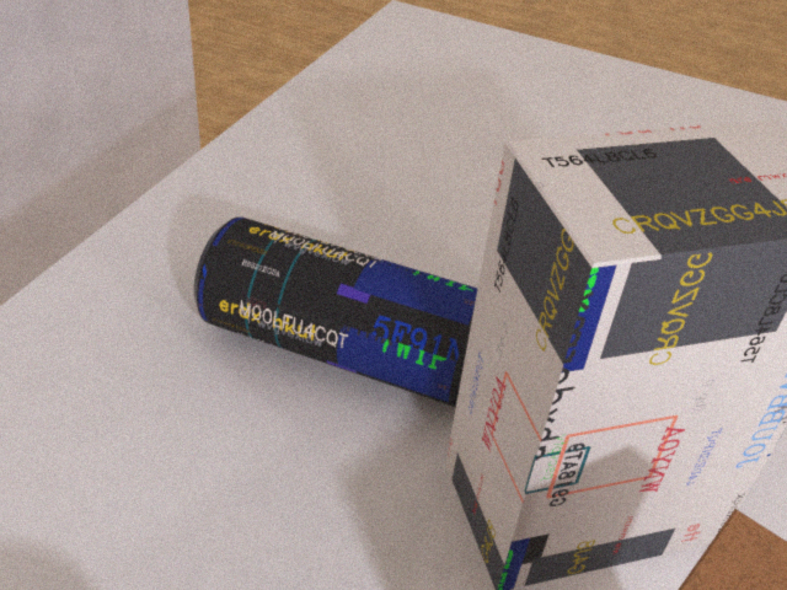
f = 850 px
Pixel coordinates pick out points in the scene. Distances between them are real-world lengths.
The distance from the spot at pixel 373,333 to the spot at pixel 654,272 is 16.0 cm.
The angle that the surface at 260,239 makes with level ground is 2 degrees.
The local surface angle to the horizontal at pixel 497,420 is 90 degrees.
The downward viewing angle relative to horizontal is 41 degrees.
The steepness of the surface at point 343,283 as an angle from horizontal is 23 degrees.
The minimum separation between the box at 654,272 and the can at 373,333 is 1.6 cm.
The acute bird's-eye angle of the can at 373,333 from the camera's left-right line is 21 degrees.
